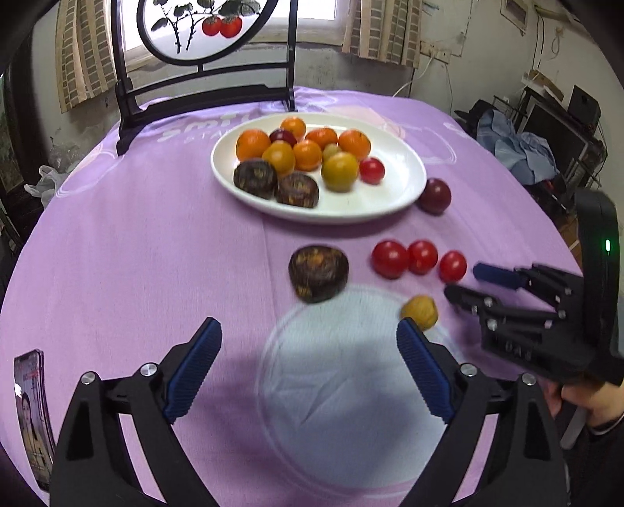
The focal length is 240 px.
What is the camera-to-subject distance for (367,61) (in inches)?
31.36

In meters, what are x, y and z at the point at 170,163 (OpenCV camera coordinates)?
(-0.196, -0.133, 0.282)

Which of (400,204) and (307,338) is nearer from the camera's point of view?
(307,338)

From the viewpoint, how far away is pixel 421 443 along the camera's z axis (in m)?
0.112

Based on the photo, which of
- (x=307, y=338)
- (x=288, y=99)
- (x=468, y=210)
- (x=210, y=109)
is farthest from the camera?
(x=210, y=109)

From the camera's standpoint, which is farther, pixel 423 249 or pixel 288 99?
pixel 288 99

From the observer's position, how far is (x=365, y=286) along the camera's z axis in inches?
7.45

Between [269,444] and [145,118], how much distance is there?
0.561 m

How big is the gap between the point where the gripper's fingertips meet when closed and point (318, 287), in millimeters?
39

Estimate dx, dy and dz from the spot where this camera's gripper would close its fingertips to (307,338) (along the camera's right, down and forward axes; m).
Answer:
(0.000, 0.022, 0.030)

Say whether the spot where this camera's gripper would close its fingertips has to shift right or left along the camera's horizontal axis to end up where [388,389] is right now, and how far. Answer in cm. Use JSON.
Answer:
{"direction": "right", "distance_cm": 5.5}

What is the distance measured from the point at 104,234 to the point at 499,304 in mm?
378

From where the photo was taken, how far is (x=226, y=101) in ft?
1.235

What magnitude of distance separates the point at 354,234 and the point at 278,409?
6.37 inches

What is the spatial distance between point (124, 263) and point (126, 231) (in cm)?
4.5

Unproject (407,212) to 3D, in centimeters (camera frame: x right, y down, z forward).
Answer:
(11.1, -5.0, 25.1)

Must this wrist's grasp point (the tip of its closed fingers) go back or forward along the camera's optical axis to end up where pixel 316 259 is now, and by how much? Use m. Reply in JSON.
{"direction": "forward", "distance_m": 0.042}

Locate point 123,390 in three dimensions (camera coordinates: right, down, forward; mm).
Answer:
(-64, 47, 55)

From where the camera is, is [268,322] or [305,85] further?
[305,85]

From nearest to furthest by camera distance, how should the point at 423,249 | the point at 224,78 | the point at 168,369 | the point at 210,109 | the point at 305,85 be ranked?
the point at 168,369
the point at 423,249
the point at 210,109
the point at 224,78
the point at 305,85

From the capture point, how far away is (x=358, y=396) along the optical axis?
13.7cm

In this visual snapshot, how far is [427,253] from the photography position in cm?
18.6

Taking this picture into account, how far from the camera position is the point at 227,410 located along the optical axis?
0.125 metres

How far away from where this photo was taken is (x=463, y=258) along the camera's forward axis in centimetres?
18.5

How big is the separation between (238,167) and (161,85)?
0.337 m

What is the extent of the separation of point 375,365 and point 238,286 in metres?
0.118

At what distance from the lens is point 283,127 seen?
0.300 m
